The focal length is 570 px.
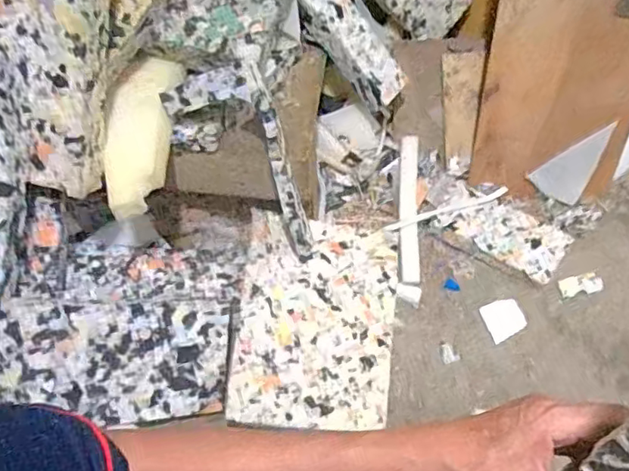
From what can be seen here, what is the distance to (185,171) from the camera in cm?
79.5

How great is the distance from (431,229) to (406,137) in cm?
17.9

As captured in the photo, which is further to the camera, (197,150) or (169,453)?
(197,150)

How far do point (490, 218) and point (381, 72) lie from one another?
298 millimetres

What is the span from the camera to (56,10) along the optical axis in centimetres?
62.7

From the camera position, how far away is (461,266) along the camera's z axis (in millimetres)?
912

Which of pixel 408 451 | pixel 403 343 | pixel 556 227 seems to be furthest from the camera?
pixel 556 227

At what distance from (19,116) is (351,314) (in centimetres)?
48.0

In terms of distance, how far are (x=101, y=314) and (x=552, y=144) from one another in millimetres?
745

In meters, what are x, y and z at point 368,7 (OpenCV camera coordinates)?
(0.093, -0.393, 0.973)

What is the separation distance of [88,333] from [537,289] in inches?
25.74

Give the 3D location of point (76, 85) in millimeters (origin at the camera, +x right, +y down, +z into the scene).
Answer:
(-266, -168, 654)

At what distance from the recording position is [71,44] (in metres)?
0.633

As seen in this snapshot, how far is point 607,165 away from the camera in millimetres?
948

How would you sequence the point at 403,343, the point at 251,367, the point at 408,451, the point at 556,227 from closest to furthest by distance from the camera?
the point at 408,451 < the point at 251,367 < the point at 403,343 < the point at 556,227

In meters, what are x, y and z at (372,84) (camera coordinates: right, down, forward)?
(0.090, -0.237, 0.883)

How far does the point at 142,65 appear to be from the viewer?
0.761 meters

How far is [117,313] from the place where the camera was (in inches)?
28.36

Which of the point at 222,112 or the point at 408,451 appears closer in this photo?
the point at 408,451

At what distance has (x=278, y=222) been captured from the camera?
2.777ft

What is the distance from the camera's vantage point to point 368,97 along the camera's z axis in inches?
35.22

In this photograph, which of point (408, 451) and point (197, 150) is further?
point (197, 150)

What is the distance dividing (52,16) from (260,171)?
0.992 feet
